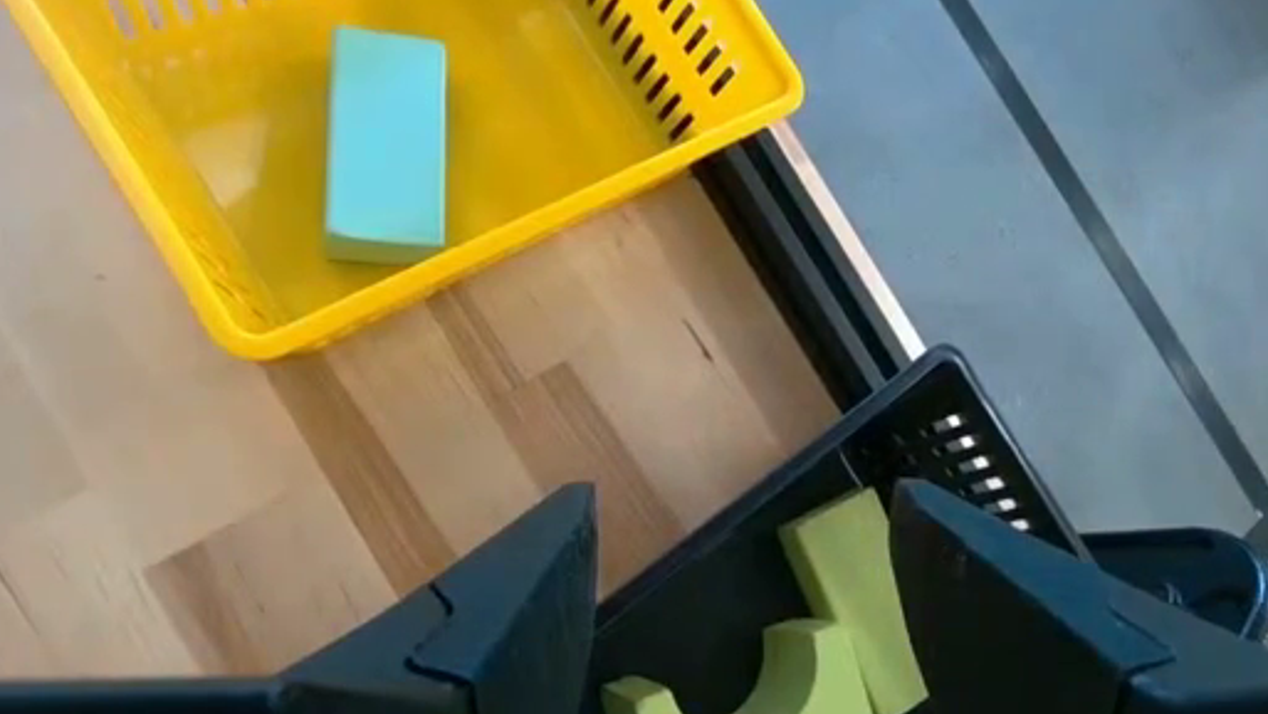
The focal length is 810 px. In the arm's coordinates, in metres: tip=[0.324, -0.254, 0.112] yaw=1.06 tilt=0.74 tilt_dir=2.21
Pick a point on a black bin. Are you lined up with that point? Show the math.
Black bin: pixel (957, 465)
Spot straight below the gripper: (560, 570)
Gap right in the picture: about 0.106 m
Gap up in the picture: about 0.031 m
Picture right, in the arm's axes = (cos(yaw), sin(yaw)) = (cos(1.06), sin(1.06)) = (0.489, 0.872)
Picture up, in the arm's axes = (-sin(yaw), cos(yaw)) = (-0.872, 0.489)
Move = gap right * picture right + gap up * picture up = 0.106 * (0.489, 0.872) + 0.031 * (-0.872, 0.489) = (0.025, 0.108) m
New position = tip + move = (0.324, -0.254) + (0.025, 0.108) = (0.349, -0.146) m
Length of the move = sqrt(0.025^2 + 0.108^2) = 0.111 m
Lined up (within 0.02 m)? 0.111 >= 0.02, so no
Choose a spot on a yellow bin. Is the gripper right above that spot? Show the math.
Yellow bin: pixel (611, 80)
Spot straight below the gripper: (560, 570)
Gap right in the picture: about 0.007 m
Gap up in the picture: about 0.152 m
Picture right, in the arm's axes = (cos(yaw), sin(yaw)) = (cos(1.06), sin(1.06)) = (0.489, 0.872)
Picture up, in the arm's axes = (-sin(yaw), cos(yaw)) = (-0.872, 0.489)
Move = gap right * picture right + gap up * picture up = 0.007 * (0.489, 0.872) + 0.152 * (-0.872, 0.489) = (-0.129, 0.080) m
New position = tip + move = (0.324, -0.254) + (-0.129, 0.080) = (0.195, -0.174) m
Length of the move = sqrt((-0.129)^2 + 0.080^2) = 0.152 m
Lined up (within 0.02 m)? 0.152 >= 0.02, so no
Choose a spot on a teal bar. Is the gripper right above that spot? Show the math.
Teal bar: pixel (386, 142)
Spot straight below the gripper: (560, 570)
Gap right in the picture: about -0.056 m
Gap up in the picture: about 0.105 m
Picture right, in the arm's axes = (cos(yaw), sin(yaw)) = (cos(1.06), sin(1.06)) = (0.489, 0.872)
Picture up, in the arm's axes = (-sin(yaw), cos(yaw)) = (-0.872, 0.489)
Move = gap right * picture right + gap up * picture up = -0.056 * (0.489, 0.872) + 0.105 * (-0.872, 0.489) = (-0.119, 0.003) m
New position = tip + move = (0.324, -0.254) + (-0.119, 0.003) = (0.205, -0.251) m
Length of the move = sqrt((-0.119)^2 + 0.003^2) = 0.119 m
Lined up (within 0.02 m)? 0.119 >= 0.02, so no
